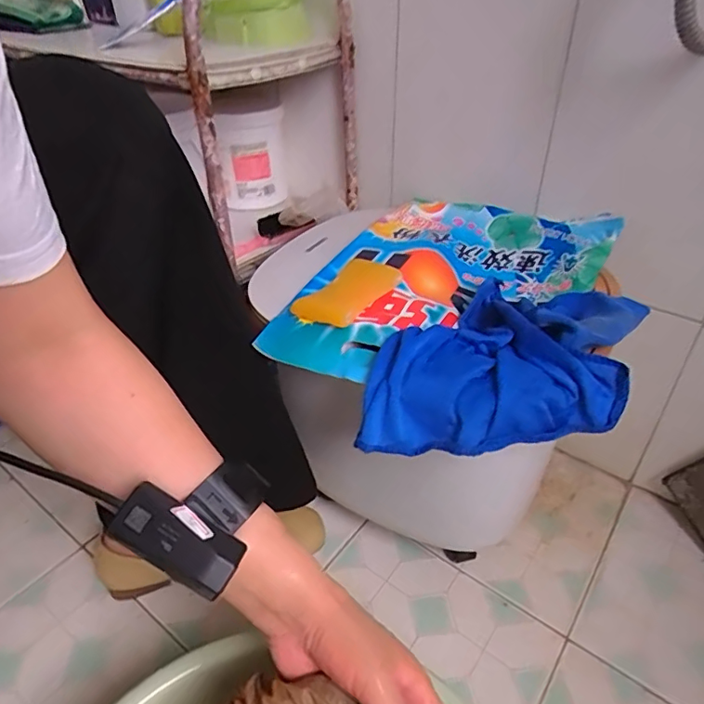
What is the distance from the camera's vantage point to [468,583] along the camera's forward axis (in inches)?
23.66

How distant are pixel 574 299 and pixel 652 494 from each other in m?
0.348

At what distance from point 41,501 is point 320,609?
0.547 meters

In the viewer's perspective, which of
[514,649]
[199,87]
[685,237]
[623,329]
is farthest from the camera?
[685,237]

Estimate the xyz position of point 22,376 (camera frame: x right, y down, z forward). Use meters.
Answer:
(-0.182, 0.014, 0.293)

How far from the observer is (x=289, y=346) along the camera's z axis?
443 millimetres

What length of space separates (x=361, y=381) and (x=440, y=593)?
0.317 metres

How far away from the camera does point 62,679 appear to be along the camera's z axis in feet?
1.732

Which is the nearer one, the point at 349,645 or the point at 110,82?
the point at 349,645

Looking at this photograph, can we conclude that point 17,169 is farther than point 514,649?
No

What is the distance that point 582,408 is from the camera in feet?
1.301

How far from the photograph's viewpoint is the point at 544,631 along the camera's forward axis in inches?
22.09

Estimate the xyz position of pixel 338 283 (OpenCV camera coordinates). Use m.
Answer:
(-0.013, -0.064, 0.498)

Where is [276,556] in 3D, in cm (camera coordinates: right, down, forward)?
(-4.6, 12.6, 32.5)

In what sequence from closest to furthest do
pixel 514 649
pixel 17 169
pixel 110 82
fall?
pixel 17 169 < pixel 110 82 < pixel 514 649

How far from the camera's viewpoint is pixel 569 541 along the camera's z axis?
0.640m

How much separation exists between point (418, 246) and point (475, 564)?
369 mm

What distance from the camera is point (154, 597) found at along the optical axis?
58.9cm

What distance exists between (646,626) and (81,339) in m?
0.612

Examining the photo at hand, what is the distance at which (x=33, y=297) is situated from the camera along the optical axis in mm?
285

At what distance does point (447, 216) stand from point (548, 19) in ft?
0.731

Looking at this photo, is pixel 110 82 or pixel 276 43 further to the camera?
pixel 276 43

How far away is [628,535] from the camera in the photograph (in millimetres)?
648
